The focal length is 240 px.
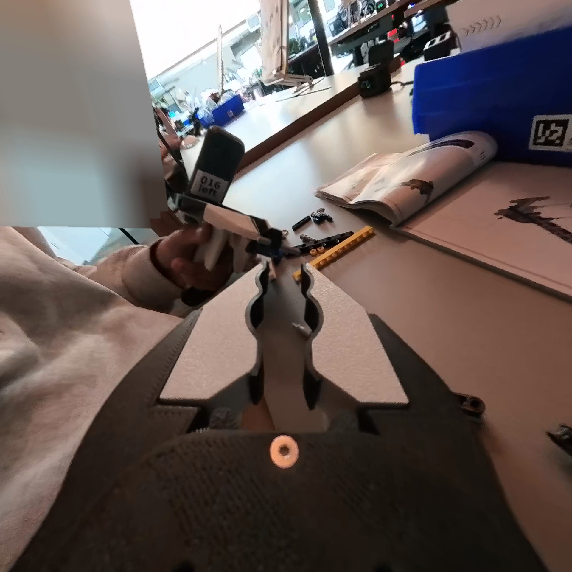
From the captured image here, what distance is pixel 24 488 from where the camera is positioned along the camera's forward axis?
0.425 feet

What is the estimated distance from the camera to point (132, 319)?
0.244 m

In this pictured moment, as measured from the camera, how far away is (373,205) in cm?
26.3

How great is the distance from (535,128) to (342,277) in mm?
214

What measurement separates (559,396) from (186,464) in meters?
0.174

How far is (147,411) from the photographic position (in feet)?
0.199

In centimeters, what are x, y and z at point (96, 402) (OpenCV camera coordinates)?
(-13.9, 8.5, 17.6)

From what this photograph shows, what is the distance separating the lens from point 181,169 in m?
1.815

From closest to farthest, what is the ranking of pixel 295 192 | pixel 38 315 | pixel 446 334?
pixel 446 334 < pixel 38 315 < pixel 295 192

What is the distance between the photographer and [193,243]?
0.258m

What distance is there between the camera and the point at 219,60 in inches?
76.05

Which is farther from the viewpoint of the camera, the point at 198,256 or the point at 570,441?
the point at 198,256

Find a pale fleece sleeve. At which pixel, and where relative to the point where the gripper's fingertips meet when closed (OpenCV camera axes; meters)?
[93,294], offset (-0.193, 0.023, 0.088)

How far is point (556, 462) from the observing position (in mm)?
107

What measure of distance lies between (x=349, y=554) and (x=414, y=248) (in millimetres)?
231

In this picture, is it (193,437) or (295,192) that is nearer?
(193,437)

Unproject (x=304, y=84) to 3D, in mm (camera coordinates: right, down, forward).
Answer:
(92, -974, 1162)

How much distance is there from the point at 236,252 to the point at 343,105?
2.317ft
